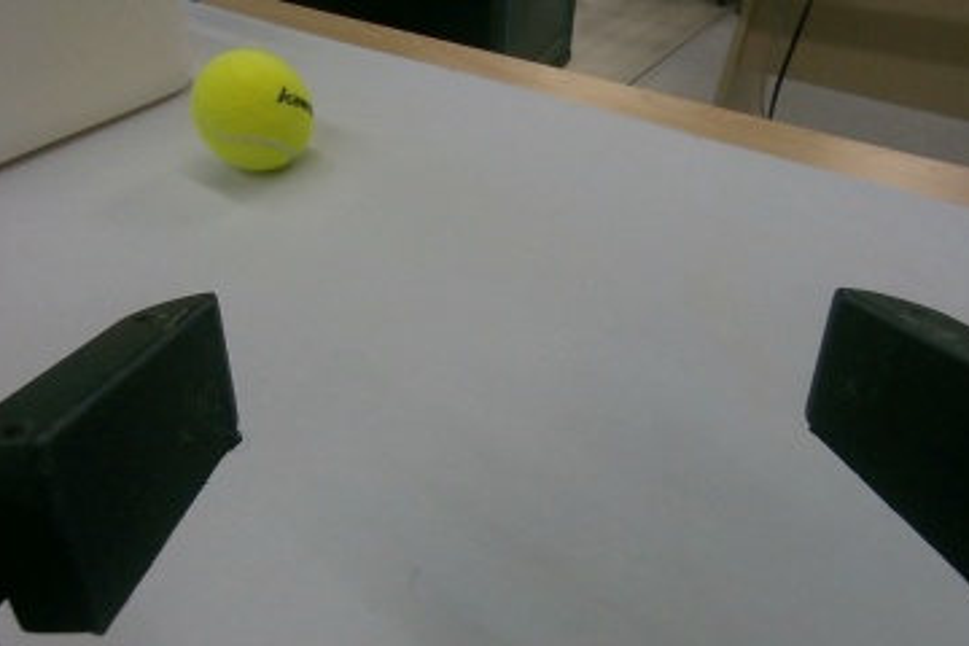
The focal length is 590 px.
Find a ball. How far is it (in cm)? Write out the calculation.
Position in the image: (254, 109)
Opposite edges: (253, 49), (253, 170)
Span in the image = 170 - 49 = 121 px
Actual span ~ 6.5 cm
Distance from the camera = focal length * actual span / span in the image = 590 * 6.5 / 121 = 31.7 cm
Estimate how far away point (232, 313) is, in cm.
26.5
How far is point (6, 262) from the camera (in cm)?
29.1
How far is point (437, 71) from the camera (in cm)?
47.1
